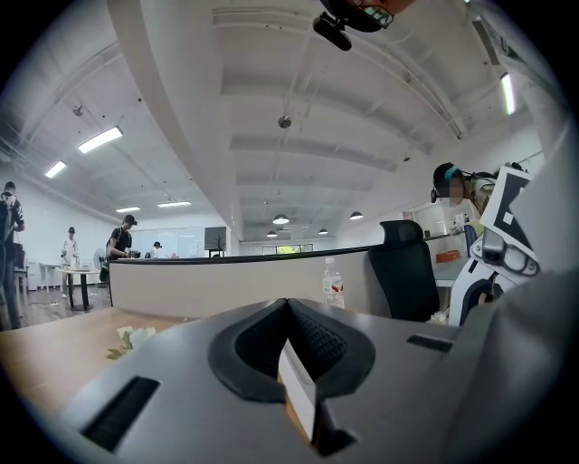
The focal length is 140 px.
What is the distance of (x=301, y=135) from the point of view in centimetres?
275.9

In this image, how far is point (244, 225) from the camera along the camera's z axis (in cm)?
618.2

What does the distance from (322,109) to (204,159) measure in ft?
7.56

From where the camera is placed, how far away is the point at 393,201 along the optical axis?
415.2 centimetres

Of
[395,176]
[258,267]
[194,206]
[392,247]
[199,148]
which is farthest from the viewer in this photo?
[194,206]

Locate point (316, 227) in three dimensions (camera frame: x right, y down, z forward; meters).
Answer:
(1.453, -0.273, 6.496)

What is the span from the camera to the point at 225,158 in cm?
265.0

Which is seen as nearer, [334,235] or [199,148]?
[199,148]

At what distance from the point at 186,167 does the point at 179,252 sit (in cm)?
420.4

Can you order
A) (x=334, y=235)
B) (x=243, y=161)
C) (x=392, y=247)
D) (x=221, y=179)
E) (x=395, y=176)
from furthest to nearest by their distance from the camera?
1. (x=334, y=235)
2. (x=395, y=176)
3. (x=243, y=161)
4. (x=221, y=179)
5. (x=392, y=247)

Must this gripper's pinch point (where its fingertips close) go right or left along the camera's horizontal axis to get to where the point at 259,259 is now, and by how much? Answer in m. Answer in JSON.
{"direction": "left", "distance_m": 0.127}

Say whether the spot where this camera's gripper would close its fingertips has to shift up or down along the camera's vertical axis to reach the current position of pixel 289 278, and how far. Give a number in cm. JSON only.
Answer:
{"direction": "down", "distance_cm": 15.5}

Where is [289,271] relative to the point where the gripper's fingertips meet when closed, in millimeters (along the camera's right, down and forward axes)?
(10, 122, 496)

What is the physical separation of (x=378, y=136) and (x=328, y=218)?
4255 mm

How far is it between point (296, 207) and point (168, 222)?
17.376 feet

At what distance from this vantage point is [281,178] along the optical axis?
418.5cm

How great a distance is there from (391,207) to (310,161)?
11.167 feet

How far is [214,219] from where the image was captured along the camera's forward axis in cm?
485.5

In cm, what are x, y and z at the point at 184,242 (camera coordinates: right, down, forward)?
(-378.1, 36.2, 439.2)

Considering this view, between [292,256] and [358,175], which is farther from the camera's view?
[358,175]

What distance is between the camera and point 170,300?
1.530 ft

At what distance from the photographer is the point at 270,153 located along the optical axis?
3.21 m

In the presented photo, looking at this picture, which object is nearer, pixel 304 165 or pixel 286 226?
pixel 304 165

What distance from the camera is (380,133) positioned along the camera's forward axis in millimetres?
2499

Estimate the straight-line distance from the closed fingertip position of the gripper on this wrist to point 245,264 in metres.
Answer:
0.51

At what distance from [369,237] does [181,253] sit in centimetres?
724.8

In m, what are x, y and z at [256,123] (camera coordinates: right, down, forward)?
(-0.607, -2.240, 2.343)
